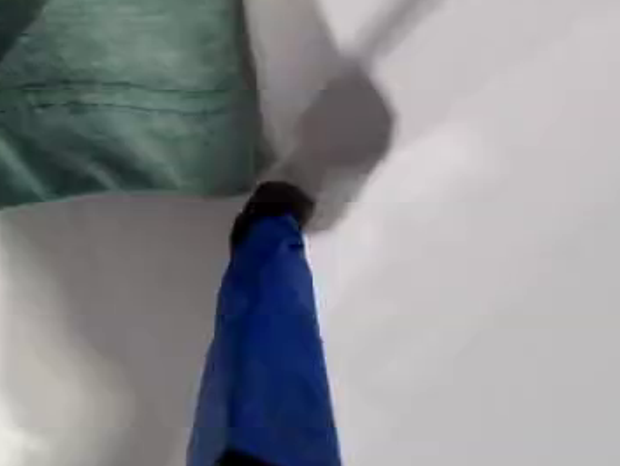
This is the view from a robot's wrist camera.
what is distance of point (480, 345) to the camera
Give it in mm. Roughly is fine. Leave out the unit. 200
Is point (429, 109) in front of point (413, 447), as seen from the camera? yes
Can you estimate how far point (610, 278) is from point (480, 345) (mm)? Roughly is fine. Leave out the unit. 33
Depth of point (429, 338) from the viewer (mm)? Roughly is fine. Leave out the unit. 202
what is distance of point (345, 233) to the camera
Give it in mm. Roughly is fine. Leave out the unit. 188
